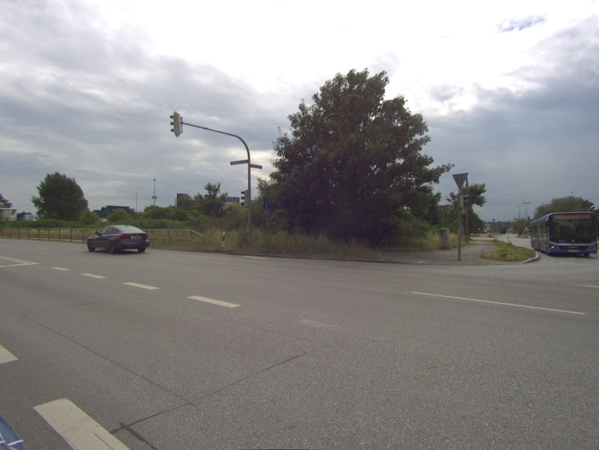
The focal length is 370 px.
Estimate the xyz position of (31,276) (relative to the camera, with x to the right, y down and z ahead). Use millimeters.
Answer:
(-8139, 1506, 10951)

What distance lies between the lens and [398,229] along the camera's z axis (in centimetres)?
2278

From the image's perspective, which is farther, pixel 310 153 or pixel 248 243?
pixel 310 153

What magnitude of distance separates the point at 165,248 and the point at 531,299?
19191 mm

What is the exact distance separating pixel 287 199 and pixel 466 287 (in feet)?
52.2

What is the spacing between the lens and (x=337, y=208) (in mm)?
22162

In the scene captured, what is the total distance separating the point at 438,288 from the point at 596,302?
9.04 ft

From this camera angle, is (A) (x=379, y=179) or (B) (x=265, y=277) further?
(A) (x=379, y=179)

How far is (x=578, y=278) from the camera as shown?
36.4 ft

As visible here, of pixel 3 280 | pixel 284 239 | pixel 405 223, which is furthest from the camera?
pixel 405 223

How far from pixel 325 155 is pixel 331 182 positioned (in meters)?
3.80

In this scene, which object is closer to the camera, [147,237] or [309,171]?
[147,237]

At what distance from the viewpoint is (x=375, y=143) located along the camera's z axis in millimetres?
17989

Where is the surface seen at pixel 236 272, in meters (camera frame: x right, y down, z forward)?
(-2.02, 1.46, 11.83)

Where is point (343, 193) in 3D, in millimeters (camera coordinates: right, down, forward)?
(2292, -1622, 19715)

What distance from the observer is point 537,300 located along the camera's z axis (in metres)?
7.47

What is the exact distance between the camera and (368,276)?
11033 mm

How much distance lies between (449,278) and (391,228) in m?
12.2

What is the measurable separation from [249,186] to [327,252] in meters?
5.45

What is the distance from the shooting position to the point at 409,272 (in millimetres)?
12048

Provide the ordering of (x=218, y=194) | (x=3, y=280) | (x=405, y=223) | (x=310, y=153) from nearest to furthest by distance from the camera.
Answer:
(x=3, y=280), (x=310, y=153), (x=405, y=223), (x=218, y=194)

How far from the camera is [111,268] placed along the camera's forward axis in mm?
13012

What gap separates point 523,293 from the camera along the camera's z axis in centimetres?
820
